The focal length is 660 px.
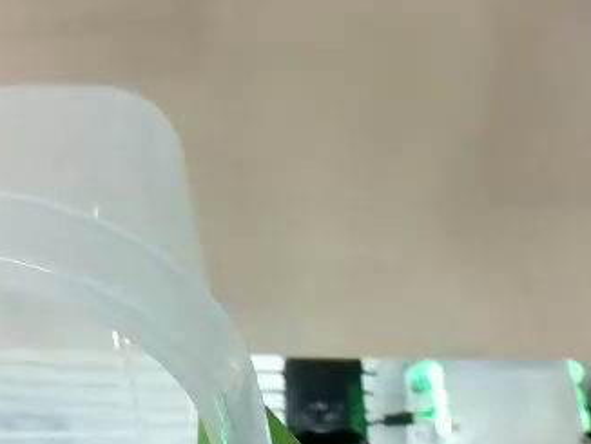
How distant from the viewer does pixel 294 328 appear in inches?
15.78

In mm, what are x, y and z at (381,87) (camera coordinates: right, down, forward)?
(42, -65, 311)

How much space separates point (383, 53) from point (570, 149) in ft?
0.38

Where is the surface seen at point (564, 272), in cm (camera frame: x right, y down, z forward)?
(16.5, 2.8, 38.0)

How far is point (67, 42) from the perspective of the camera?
29.0cm

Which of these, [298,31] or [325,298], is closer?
[298,31]

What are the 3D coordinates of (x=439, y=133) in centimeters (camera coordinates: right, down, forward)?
(7.3, -4.5, 32.6)

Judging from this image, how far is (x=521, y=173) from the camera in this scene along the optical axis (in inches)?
13.35

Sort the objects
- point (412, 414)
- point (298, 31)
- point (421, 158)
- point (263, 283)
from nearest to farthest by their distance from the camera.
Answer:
point (298, 31)
point (421, 158)
point (263, 283)
point (412, 414)

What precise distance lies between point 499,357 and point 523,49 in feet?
0.69

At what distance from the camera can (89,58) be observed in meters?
0.30

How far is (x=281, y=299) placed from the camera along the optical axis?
386 mm

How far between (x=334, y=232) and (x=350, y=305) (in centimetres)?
5.4

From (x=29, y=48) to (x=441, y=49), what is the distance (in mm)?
195

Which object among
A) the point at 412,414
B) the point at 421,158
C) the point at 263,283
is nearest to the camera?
the point at 421,158

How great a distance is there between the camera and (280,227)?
1.168 feet

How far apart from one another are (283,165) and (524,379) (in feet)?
1.08

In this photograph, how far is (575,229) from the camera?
362 millimetres

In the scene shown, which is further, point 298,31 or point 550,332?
point 550,332

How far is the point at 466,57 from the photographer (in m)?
0.30

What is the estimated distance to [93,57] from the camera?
0.30m

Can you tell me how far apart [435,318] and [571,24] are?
7.62 inches

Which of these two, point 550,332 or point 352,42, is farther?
point 550,332
